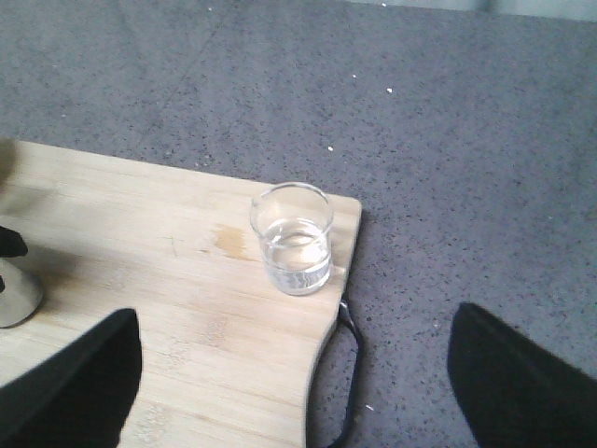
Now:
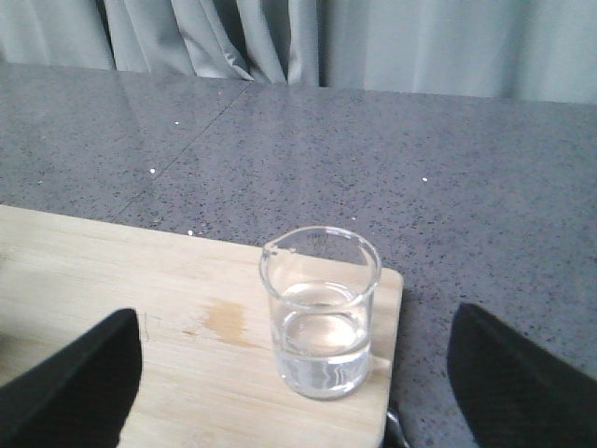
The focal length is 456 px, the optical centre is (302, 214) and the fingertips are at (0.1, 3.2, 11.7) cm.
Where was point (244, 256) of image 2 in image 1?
[241, 189]
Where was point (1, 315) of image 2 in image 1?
[64, 240]
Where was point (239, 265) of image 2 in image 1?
[237, 197]
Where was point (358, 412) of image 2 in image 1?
[320, 302]
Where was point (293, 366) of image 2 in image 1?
[276, 276]
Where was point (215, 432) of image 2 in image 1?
[228, 317]
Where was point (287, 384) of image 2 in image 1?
[274, 285]
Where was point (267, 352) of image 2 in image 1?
[260, 264]
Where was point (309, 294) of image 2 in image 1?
[287, 227]
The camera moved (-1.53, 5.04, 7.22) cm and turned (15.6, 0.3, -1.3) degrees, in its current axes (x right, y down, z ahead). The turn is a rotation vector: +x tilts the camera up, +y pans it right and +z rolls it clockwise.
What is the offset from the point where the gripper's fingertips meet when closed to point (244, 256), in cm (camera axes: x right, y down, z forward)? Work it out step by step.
In image 1: (241, 189)
Lens distortion: small
With the camera's turn undone = (241, 189) rotated by (-15.6, -0.3, 1.3) degrees = (236, 313)
Disparity in y = 313 - 256 = 57 px
Pixels from centre = 313 - 214 = 99 px
Depth = (focal length × move down - pixels from centre × move ahead) / disparity = (456 × 5.04 - 99 × 7.22) / 57 = (2298.24 - 714.78) / 57 = 1583.46 / 57 = 27.8 cm
Right of the camera = (x - centre x) × depth / focal length = (244 - 302) × 27.8 / 456 = -3.5 cm
Down from the camera = (y - centre y) × depth / focal length = (256 - 214) × 27.8 / 456 = 2.6 cm
From the fingertips = (right, down, depth) - fingertips = (-3.5, 2.6, 27.8) - (0.1, 3.2, 11.7) = (-3.6, -0.6, 16.1) cm
Is that point where the fingertips would close? no
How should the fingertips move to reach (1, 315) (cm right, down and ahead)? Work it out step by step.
In image 1: (64, 240)
Lens distortion: small
With the camera's turn undone = (64, 240) rotated by (-15.6, -0.3, 1.3) degrees = (46, 364)
Disparity in y = 364 - 315 = 49 px
Pixels from centre = 364 - 214 = 150 px
Depth = (focal length × move down - pixels from centre × move ahead) / disparity = (456 × 5.04 - 150 × 7.22) / 49 = (2298.24 - 1083) / 49 = 1215.24 / 49 = 24.8 cm
Right of the camera = (x - centre x) × depth / focal length = (1 - 302) × 24.8 / 456 = -16.4 cm
Down from the camera = (y - centre y) × depth / focal length = (315 - 214) × 24.8 / 456 = 5.5 cm
From the fingertips = (right, down, depth) - fingertips = (-16.4, 5.5, 24.8) - (0.1, 3.2, 11.7) = (-16.5, 2.3, 13.1) cm
Is that point where the fingertips would close? no
